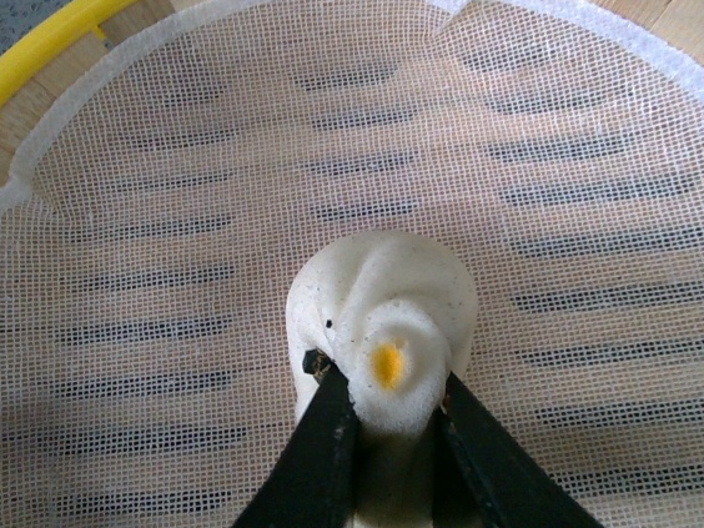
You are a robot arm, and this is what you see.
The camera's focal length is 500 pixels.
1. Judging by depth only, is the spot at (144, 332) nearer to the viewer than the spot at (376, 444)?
no
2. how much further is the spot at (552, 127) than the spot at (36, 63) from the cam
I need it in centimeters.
2.5 centimetres
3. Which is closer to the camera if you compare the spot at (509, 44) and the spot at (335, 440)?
the spot at (335, 440)
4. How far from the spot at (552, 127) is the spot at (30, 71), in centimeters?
13.3 centimetres
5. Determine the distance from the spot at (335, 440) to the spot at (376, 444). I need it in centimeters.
0.8 centimetres
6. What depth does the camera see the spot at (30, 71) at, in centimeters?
11.3 centimetres
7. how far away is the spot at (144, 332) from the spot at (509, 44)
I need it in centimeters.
12.6 centimetres
